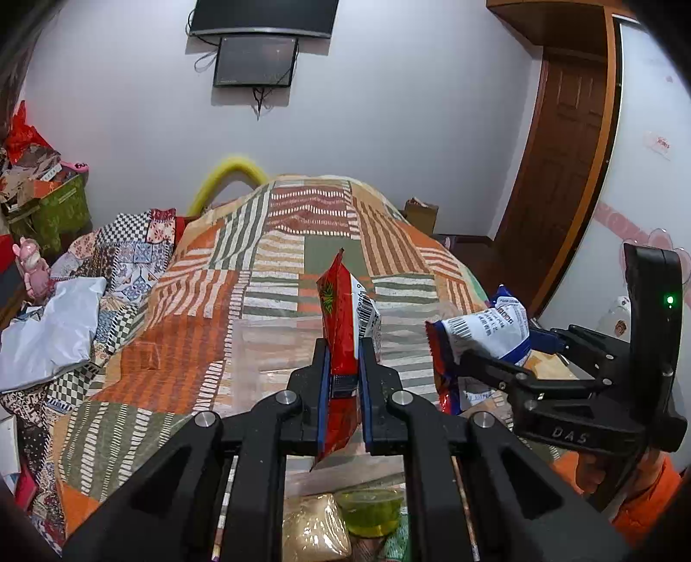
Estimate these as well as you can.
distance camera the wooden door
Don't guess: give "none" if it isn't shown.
55.6 in
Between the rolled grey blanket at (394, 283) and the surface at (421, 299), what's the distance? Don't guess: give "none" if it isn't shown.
none
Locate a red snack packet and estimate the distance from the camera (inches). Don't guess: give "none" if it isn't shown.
(339, 328), 4.5 in
